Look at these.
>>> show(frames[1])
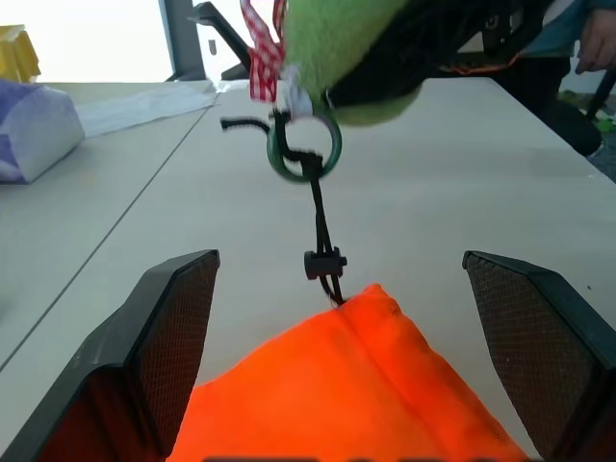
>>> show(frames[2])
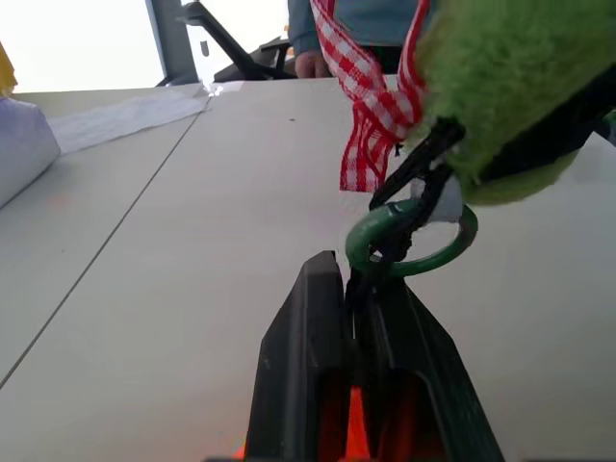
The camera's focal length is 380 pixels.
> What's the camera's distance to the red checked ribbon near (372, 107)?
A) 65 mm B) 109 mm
A) 65 mm
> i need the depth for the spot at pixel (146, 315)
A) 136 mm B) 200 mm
B) 200 mm
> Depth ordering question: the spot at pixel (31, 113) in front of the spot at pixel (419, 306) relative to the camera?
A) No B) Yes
A) No
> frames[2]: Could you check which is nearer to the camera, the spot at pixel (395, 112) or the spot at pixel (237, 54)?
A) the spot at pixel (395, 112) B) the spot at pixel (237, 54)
A) the spot at pixel (395, 112)
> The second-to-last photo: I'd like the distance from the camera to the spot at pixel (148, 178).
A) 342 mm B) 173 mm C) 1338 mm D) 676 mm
A) 342 mm
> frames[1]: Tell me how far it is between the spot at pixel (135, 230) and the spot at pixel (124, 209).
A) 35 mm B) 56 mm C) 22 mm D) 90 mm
A) 35 mm
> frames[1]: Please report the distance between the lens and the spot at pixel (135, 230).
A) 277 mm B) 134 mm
A) 277 mm
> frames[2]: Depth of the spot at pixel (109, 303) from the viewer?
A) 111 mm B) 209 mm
B) 209 mm
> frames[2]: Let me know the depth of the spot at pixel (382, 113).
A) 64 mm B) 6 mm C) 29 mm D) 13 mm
A) 64 mm
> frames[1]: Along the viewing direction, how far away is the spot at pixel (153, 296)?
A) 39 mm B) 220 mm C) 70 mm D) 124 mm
C) 70 mm
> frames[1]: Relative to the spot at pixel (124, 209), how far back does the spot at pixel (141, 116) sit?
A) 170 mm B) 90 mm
A) 170 mm
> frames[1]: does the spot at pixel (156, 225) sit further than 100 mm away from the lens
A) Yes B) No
A) Yes
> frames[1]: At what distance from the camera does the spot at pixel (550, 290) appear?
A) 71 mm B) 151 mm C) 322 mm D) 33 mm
A) 71 mm
